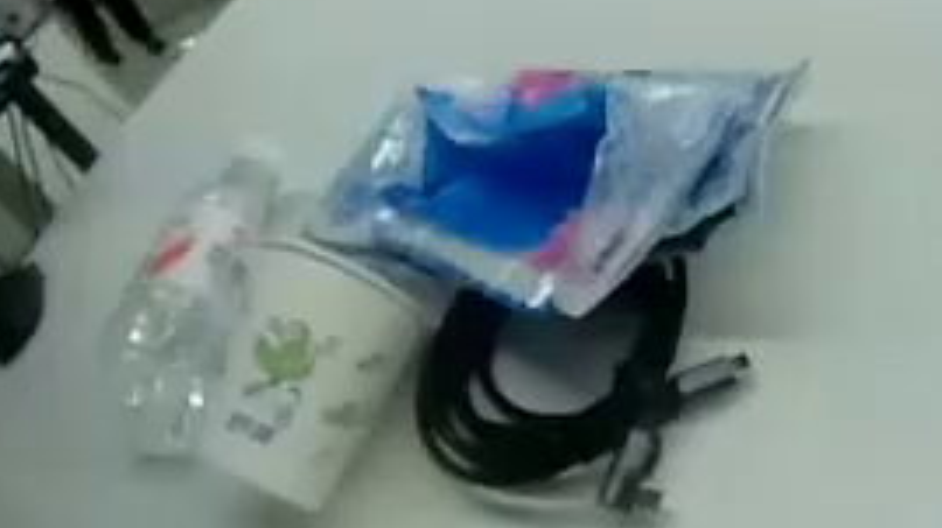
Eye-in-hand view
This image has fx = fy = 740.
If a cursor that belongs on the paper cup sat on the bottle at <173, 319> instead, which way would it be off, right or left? Left
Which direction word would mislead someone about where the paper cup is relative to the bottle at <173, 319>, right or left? Left
